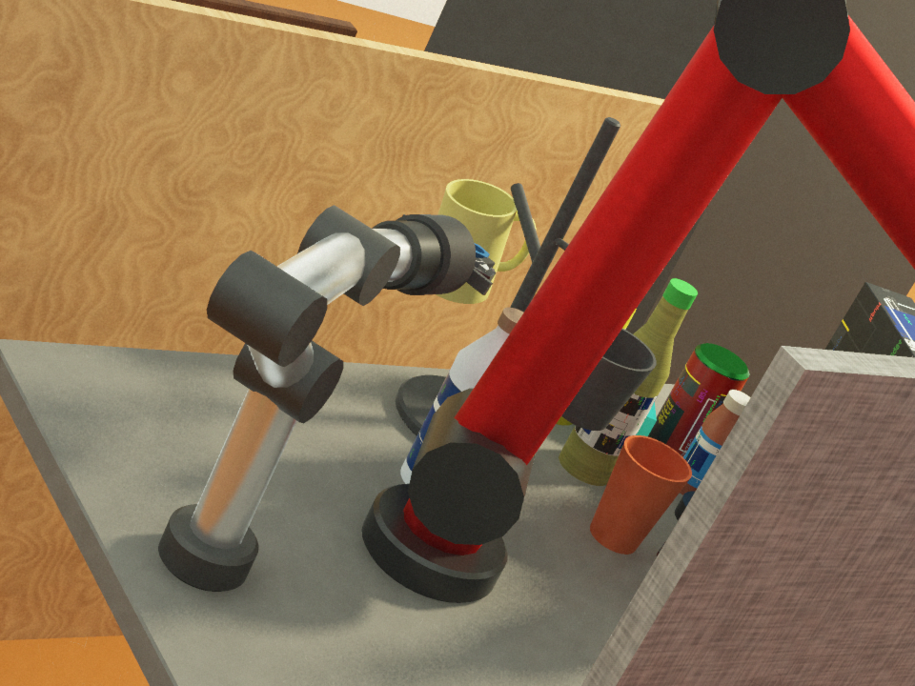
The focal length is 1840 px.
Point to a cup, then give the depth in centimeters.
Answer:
(638,493), 177.4 centimeters

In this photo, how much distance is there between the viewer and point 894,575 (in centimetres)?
106.7

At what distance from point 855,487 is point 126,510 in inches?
29.03

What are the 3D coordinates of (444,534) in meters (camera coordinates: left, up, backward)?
(0.011, -0.166, -1.591)

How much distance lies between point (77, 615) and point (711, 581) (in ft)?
4.85

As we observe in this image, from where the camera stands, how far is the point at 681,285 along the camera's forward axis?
6.025 ft

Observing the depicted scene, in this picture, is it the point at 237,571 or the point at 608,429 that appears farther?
the point at 608,429

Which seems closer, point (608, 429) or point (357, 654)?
point (357, 654)

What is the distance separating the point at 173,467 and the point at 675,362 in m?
1.36

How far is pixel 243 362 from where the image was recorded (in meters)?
1.41

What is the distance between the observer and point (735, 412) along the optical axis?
6.340 ft

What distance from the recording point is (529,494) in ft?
6.03

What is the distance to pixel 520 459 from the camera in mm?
1578

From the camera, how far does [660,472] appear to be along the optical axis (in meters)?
1.83

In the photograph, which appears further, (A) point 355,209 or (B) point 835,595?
(A) point 355,209

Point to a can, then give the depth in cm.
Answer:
[698, 394], 200.1 cm

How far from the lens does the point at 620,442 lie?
6.192ft

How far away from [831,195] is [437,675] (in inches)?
58.04

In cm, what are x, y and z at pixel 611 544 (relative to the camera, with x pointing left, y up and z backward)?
(-15.1, -19.8, -180.9)
